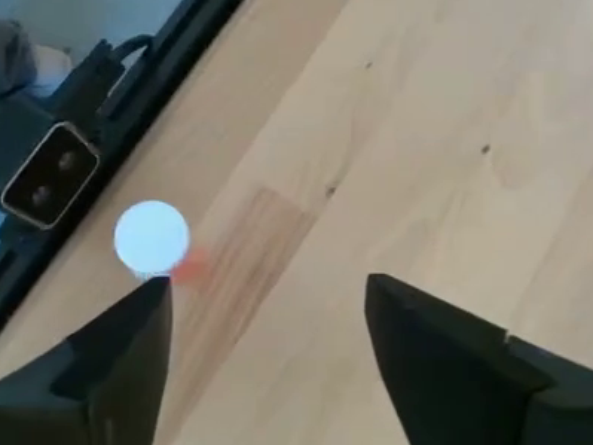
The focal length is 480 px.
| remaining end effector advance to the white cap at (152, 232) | 6.3 cm |
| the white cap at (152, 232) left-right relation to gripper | left |
